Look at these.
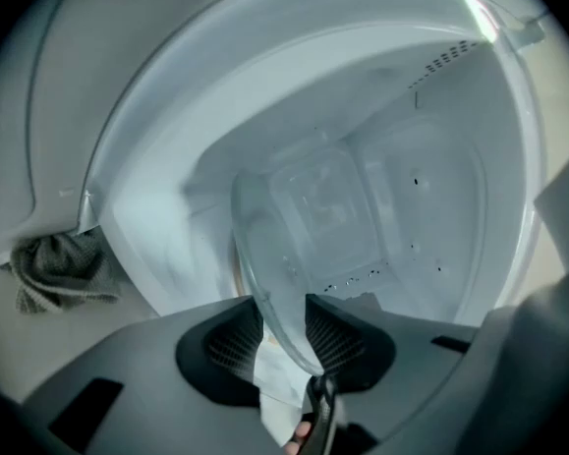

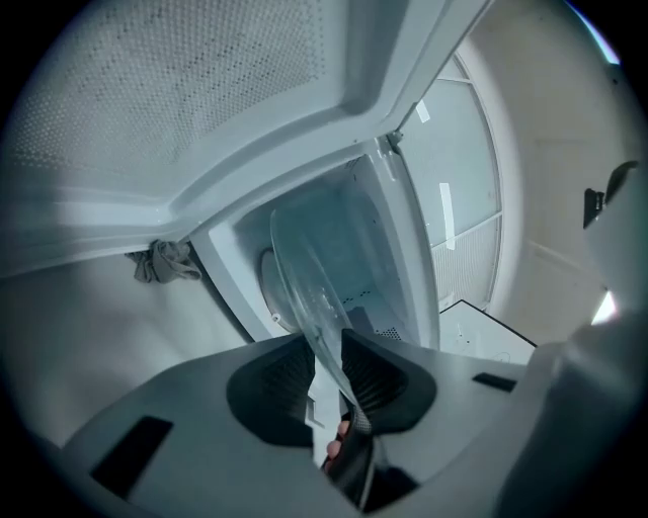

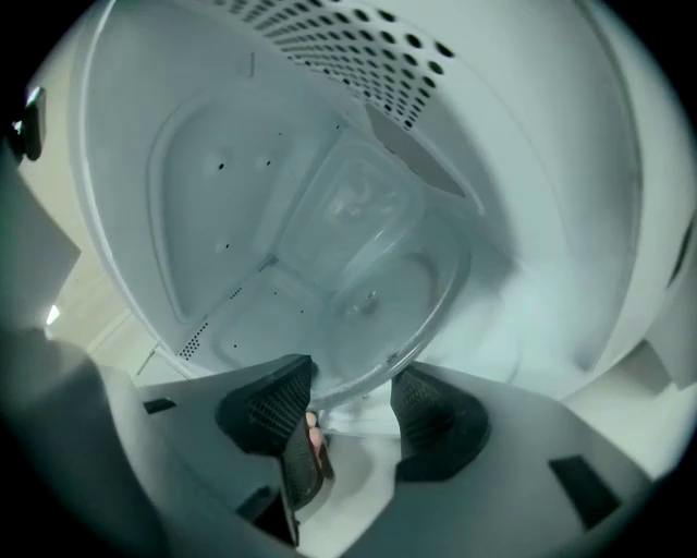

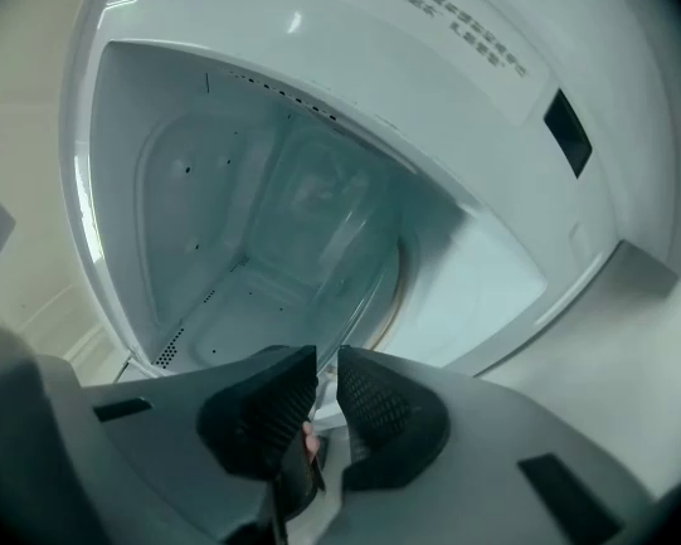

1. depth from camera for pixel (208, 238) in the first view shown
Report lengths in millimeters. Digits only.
107
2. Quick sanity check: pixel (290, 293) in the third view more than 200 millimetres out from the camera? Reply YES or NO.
YES.
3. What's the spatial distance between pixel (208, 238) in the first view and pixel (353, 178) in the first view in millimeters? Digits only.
258
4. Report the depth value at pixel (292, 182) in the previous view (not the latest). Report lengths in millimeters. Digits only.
198
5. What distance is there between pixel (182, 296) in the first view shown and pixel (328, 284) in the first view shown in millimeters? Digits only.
315
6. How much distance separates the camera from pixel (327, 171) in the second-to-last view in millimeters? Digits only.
218
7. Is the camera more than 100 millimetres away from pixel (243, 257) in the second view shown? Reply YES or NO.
YES.
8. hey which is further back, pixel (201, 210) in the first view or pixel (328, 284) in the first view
pixel (328, 284) in the first view
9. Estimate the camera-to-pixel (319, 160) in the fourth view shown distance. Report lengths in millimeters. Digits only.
245
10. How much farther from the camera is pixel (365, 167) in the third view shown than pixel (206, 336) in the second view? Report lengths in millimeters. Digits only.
77
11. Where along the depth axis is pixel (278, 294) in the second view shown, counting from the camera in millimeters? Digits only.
255
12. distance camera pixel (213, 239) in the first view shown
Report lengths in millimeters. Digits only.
113
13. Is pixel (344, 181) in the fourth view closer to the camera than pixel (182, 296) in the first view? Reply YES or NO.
NO.
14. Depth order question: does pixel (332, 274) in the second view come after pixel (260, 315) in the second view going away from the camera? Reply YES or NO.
YES.
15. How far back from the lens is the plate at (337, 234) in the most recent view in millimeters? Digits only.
318
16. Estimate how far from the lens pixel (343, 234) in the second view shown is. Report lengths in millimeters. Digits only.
393
